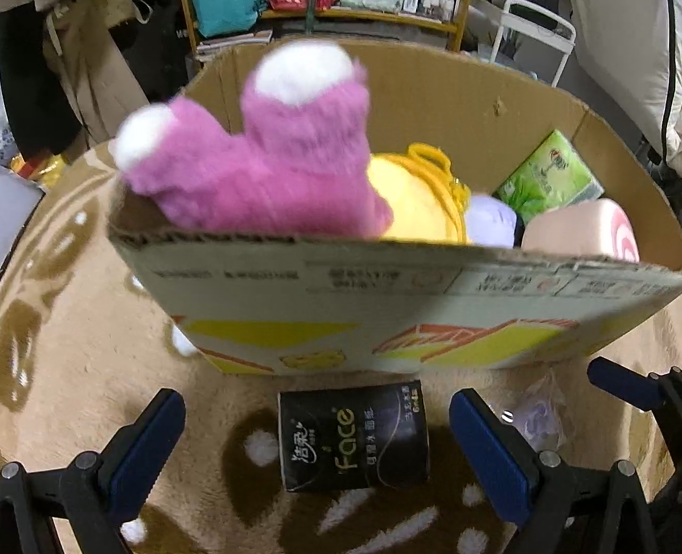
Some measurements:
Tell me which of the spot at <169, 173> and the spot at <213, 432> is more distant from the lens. spot at <213, 432>
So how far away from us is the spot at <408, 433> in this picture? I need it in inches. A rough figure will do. 5
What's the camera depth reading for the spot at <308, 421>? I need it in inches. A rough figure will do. 5
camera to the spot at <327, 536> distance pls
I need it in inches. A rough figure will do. 5
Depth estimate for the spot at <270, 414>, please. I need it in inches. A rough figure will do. 6
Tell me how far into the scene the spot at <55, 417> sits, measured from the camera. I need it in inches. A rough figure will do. 5
